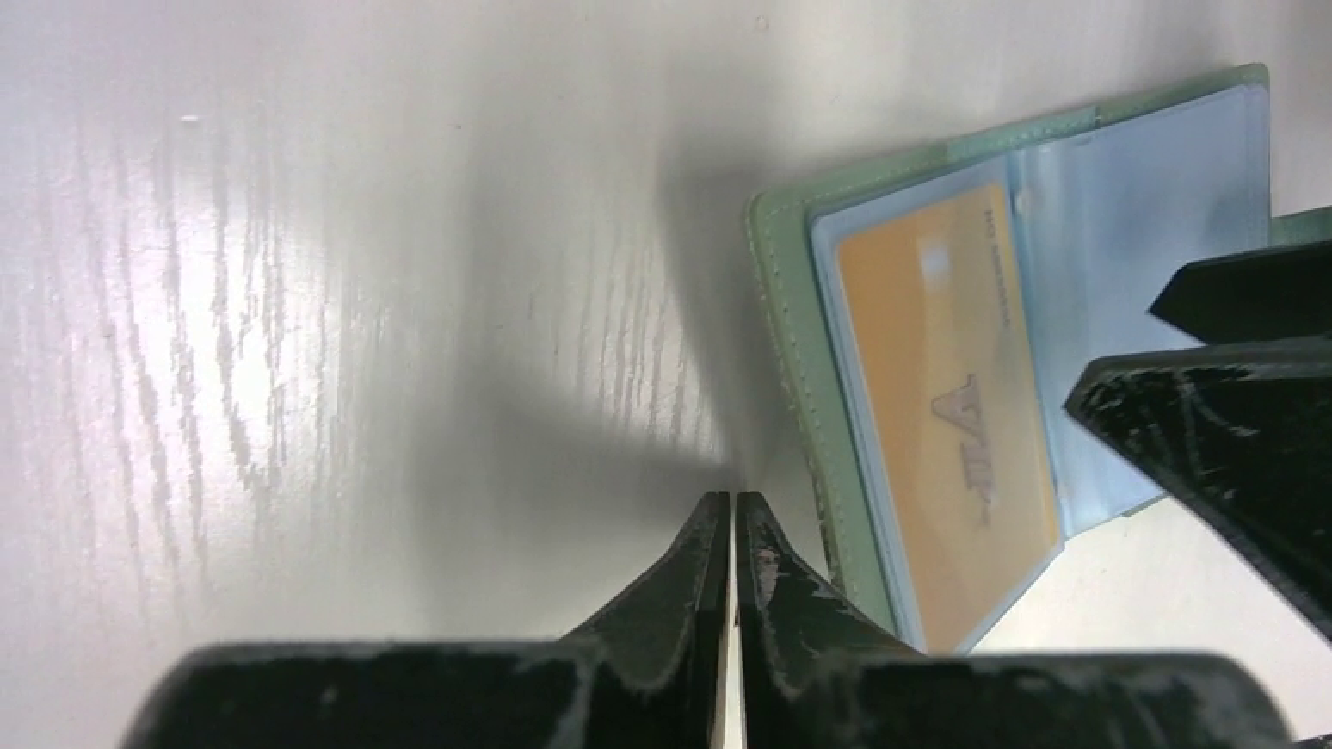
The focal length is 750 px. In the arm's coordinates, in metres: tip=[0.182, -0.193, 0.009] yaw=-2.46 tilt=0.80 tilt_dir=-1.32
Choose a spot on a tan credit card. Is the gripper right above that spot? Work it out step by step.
Tan credit card: at (930, 267)
Where the gripper would land: (725, 503)
Gap right in the picture: about 0.033 m
Gap up in the picture: about 0.047 m
Picture right, in the arm's axes = (cos(yaw), sin(yaw)) = (cos(-2.46), sin(-2.46)) = (-0.777, -0.630)
Picture up, in the arm's axes = (-sin(yaw), cos(yaw)) = (0.630, -0.777)
Move = gap right * picture right + gap up * picture up = 0.033 * (-0.777, -0.630) + 0.047 * (0.630, -0.777) = (0.004, -0.057) m
New position = tip + move = (0.182, -0.193) + (0.004, -0.057) = (0.186, -0.250) m
Length of the move = sqrt(0.004^2 + (-0.057)^2) = 0.057 m
Lined up (within 0.02 m)? 0.057 >= 0.02, so no
